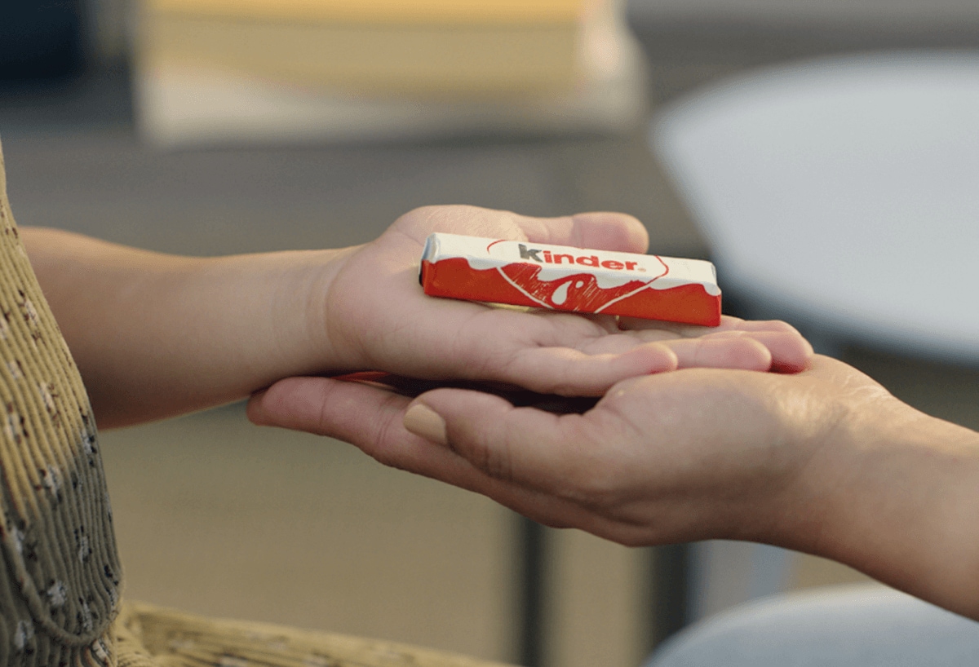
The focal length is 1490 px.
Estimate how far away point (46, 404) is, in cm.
36.1
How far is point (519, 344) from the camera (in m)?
0.409
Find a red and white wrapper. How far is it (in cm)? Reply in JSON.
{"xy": [569, 278], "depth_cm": 42.3}
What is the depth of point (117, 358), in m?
0.458
